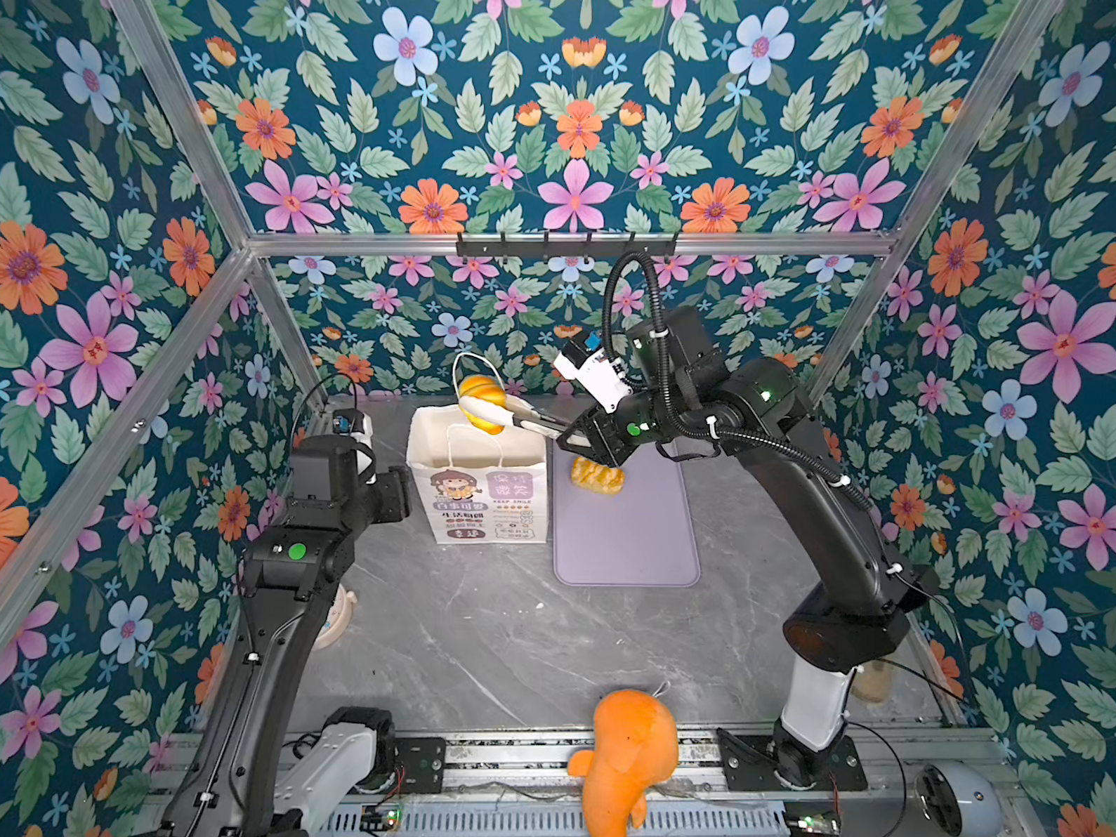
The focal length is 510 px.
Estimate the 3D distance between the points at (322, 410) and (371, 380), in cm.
14.8
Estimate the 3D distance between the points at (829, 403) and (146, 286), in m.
1.34
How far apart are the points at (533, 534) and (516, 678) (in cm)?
24.8
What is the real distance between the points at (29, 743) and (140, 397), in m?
0.42
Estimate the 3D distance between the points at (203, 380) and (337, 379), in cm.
37.3
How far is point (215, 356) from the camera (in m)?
0.91
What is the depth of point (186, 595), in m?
0.83
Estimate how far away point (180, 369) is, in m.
0.76
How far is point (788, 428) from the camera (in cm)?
44.0
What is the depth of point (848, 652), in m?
0.47
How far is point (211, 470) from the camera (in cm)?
89.7
